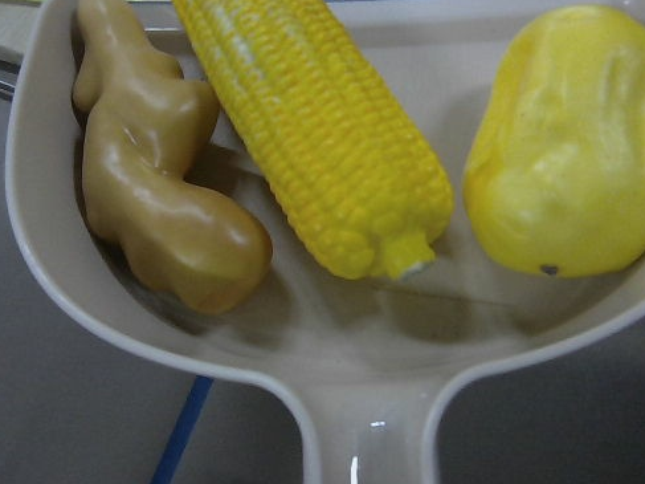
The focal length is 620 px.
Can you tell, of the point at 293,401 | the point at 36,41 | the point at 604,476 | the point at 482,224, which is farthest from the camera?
the point at 604,476

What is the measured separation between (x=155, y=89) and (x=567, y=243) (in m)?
0.135

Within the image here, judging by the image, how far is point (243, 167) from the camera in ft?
0.706

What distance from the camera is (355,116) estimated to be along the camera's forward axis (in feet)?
0.594

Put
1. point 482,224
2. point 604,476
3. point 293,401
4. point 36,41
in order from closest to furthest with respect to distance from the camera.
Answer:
point 293,401, point 482,224, point 36,41, point 604,476

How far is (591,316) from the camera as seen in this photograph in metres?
0.167

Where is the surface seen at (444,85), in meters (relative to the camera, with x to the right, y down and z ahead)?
(0.045, -0.057, 0.225)

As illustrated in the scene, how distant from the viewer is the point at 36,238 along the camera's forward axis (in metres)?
0.172

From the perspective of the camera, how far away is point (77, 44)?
0.732 ft

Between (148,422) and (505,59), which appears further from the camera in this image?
(148,422)

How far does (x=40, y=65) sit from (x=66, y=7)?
30 mm

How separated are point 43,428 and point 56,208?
0.194 m

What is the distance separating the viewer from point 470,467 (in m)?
0.326

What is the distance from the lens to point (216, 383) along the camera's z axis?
0.342 metres

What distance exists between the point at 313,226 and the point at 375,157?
2.7 cm

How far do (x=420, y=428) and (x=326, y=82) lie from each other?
10.3 cm

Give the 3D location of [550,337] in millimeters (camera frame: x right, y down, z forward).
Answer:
(61, 25, 165)

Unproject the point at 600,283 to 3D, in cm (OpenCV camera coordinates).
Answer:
(8.2, 1.2, 18.3)

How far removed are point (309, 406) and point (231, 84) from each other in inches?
4.14

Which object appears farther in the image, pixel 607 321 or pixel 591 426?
pixel 591 426

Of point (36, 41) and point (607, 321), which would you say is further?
point (36, 41)

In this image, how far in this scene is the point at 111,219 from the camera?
0.189m

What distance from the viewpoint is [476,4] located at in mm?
226
